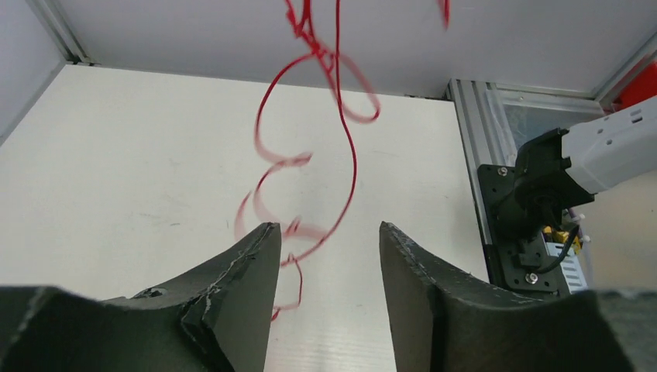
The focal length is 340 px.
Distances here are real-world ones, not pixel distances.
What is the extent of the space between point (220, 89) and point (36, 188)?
30.1 cm

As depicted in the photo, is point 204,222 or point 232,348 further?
point 204,222

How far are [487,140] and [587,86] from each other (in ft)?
0.89

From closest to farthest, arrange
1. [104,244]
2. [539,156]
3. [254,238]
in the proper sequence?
[254,238] < [539,156] < [104,244]

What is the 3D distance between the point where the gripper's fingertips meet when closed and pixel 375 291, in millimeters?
288

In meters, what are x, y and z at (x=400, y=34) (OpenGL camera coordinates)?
(0.117, 0.267, -0.577)

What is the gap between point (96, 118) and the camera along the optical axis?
0.53 meters

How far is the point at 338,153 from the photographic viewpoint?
0.52 m

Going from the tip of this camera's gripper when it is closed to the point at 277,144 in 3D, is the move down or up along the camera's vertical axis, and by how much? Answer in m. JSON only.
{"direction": "up", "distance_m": 0.088}

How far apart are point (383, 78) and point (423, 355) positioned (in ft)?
2.08

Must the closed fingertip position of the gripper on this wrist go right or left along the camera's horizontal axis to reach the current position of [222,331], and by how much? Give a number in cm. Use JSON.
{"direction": "left", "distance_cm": 2.3}

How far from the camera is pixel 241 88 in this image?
0.58 metres

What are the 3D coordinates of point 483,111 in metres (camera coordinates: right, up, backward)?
(0.273, 0.142, -0.610)

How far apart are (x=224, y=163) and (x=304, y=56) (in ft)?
0.86

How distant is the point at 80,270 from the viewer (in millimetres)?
398

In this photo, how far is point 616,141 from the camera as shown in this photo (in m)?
0.31

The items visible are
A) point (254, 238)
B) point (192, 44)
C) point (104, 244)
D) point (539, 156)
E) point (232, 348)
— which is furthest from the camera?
point (192, 44)

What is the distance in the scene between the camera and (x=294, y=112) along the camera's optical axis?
0.56 meters

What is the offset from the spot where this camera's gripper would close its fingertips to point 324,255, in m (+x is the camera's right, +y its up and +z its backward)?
(-0.010, -0.066, -0.283)

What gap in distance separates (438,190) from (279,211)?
0.23m

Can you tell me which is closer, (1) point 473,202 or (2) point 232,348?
(2) point 232,348

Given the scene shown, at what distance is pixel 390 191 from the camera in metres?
0.49

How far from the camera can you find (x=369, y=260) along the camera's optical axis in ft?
1.42

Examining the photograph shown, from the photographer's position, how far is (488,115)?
60.3 centimetres

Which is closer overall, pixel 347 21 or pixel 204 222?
pixel 204 222

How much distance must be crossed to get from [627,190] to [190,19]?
0.77 metres

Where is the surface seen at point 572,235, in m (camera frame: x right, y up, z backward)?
(0.307, -0.059, -0.426)
